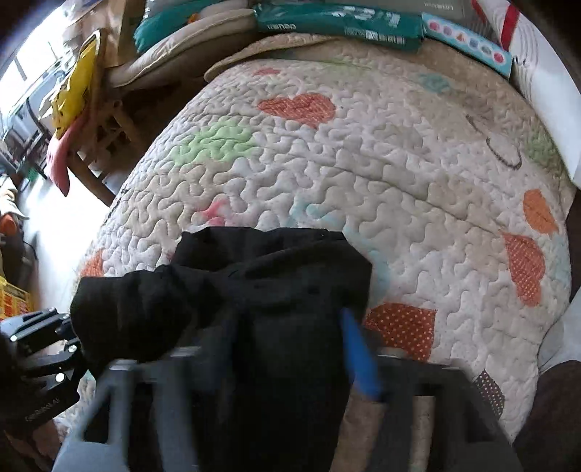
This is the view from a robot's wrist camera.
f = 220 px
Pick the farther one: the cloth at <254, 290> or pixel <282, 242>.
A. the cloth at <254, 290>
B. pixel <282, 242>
B
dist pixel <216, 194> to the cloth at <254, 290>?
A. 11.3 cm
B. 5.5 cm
A
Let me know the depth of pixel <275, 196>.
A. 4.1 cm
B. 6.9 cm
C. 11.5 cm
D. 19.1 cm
D
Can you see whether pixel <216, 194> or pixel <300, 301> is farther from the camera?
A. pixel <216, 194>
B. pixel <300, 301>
A
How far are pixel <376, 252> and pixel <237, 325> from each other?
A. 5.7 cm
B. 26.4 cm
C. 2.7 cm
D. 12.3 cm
D
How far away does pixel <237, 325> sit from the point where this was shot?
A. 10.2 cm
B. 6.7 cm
A
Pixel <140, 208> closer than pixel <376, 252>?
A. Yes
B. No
B
